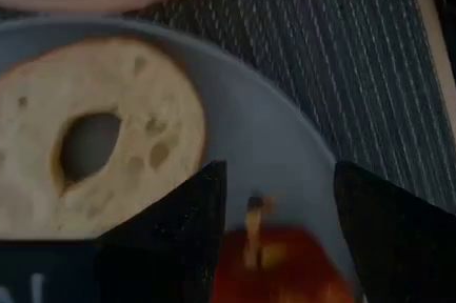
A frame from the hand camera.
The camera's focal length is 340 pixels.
Q1. gap between jaw tips and the bagel @ (x=79, y=139), in centimeters? Reply in plain English.
A1. The distance from the fingertips to the bagel @ (x=79, y=139) is 10.2cm.

Q2. left/right + up/down from the tool axis to the red apple @ (x=274, y=269)
Report lengths in centimeters. Reply in plain English.
A2. Aligning the claw with the red apple @ (x=274, y=269) in the end effector's frame takes 0.2cm to the left and 5.7cm down.

Q3. How far past the fingertips, in the pointing direction, is the red apple @ (x=274, y=269), in centimeters? Reply in plain English.
A3. Along the gripper's pointing direction, the red apple @ (x=274, y=269) lies ahead of the fingertips by 2.1cm.

